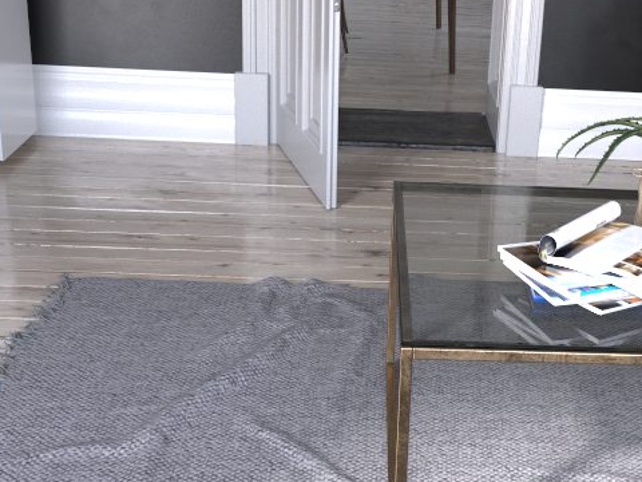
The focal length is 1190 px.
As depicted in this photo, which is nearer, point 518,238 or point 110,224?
point 518,238

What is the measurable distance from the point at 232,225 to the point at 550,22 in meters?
1.95

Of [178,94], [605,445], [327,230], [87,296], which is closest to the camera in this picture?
[605,445]

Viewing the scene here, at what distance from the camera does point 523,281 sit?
253cm

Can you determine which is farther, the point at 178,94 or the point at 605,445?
the point at 178,94

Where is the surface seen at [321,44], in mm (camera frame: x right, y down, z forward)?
(8, -761, 4724)

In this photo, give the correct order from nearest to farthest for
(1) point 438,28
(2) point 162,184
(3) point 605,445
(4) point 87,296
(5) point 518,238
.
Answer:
(5) point 518,238 → (3) point 605,445 → (4) point 87,296 → (2) point 162,184 → (1) point 438,28

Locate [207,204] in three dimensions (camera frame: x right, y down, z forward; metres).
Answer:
(-0.45, -0.14, 4.89)

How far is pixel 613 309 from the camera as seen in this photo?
2.30 m

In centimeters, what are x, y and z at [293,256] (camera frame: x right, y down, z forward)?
(-10, 6, 432)

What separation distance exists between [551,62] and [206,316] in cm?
261

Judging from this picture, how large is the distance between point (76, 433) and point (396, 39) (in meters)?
6.15

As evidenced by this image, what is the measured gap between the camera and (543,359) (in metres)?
2.22

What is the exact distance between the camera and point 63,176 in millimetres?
5207

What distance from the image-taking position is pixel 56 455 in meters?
2.92

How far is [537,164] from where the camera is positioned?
562cm

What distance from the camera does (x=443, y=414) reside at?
3.15 metres

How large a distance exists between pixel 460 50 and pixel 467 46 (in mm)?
173

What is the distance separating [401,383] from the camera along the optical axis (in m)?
2.24

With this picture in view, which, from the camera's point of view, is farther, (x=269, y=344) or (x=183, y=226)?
(x=183, y=226)

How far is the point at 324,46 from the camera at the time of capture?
4.70 m

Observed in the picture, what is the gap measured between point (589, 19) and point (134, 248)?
98.5 inches

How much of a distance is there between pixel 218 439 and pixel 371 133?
10.5 ft
